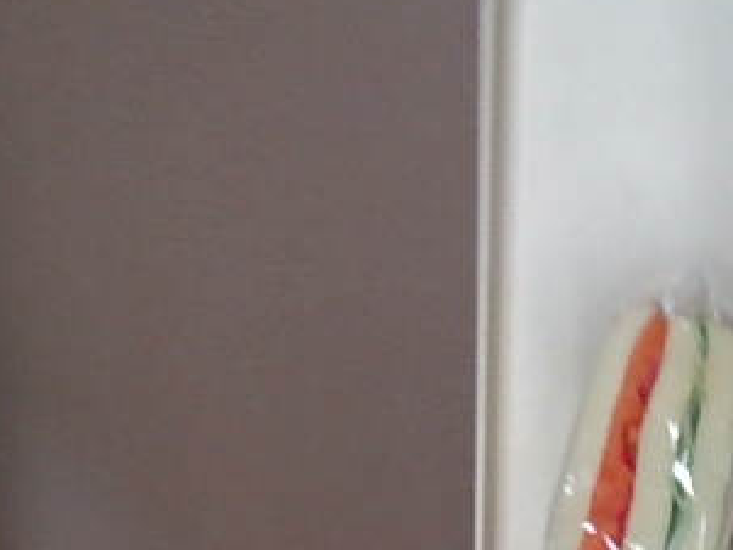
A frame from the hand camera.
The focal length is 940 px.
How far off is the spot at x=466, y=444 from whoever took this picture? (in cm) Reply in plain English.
It's about 33.3 centimetres away.

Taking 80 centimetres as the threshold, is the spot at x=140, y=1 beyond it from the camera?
nope

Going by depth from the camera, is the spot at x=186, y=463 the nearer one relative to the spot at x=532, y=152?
nope

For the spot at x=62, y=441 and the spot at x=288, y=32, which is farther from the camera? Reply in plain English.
The spot at x=62, y=441 is the more distant one.

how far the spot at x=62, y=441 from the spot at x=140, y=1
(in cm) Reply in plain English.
Around 17.9 centimetres.

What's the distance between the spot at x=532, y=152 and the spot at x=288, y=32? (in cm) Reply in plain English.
That's roughly 9.4 centimetres.

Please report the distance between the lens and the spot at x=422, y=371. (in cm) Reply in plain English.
Close to 33.5 centimetres.

